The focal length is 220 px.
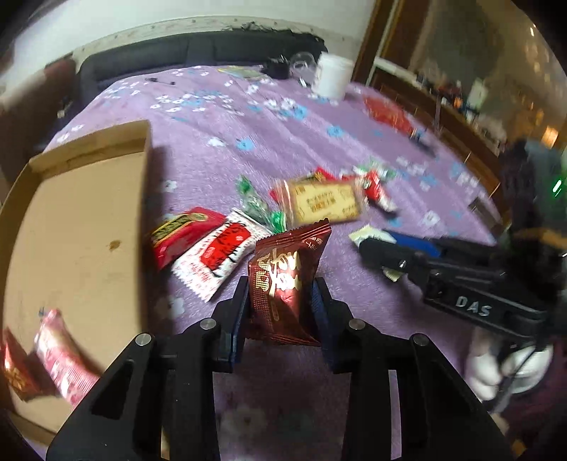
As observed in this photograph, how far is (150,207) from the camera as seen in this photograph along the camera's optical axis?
16.8cm

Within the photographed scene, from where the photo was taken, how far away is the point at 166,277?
136 mm

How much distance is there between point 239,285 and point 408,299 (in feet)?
0.47

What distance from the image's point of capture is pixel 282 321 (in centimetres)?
9.5

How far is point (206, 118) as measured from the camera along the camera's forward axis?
0.886 feet

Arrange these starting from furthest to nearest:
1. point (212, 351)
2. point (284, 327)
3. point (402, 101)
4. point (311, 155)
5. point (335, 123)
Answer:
point (402, 101)
point (335, 123)
point (311, 155)
point (284, 327)
point (212, 351)

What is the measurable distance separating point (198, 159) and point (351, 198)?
16.4 cm

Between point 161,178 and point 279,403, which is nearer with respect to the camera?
point 279,403

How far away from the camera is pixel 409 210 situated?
23.3cm

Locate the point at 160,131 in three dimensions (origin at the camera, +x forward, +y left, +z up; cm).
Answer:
(24.0, 16.2, 13.6)

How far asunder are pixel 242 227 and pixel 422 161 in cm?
37.0

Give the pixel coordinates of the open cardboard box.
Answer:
(78,227)

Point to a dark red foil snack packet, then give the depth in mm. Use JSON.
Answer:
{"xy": [284, 283], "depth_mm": 97}

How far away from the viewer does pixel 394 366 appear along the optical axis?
0.06 m

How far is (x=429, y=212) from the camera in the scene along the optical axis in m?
0.24

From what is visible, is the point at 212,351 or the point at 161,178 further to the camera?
the point at 161,178

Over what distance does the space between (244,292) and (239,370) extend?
54 mm

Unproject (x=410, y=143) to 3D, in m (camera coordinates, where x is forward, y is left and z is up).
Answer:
(0.381, -0.278, 0.191)

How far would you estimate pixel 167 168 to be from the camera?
0.20m
